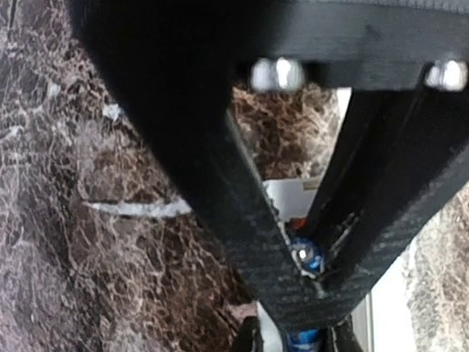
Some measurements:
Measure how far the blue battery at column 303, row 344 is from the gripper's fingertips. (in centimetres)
Looks like 1.4cm.
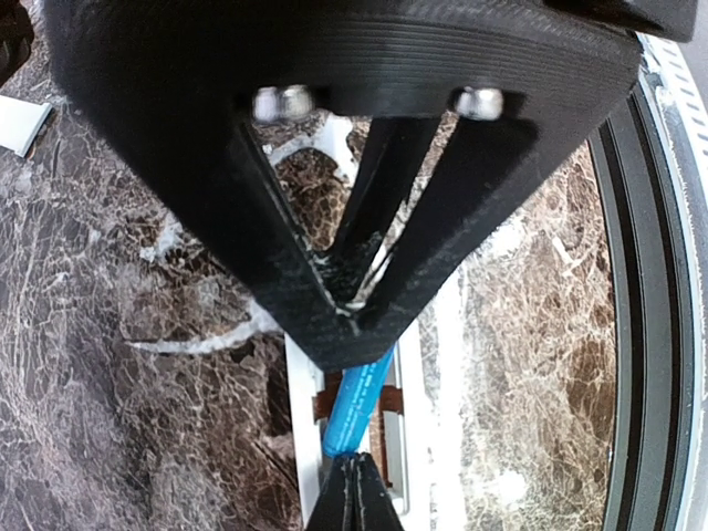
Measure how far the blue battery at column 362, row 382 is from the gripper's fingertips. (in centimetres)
Looks like 2.5cm.
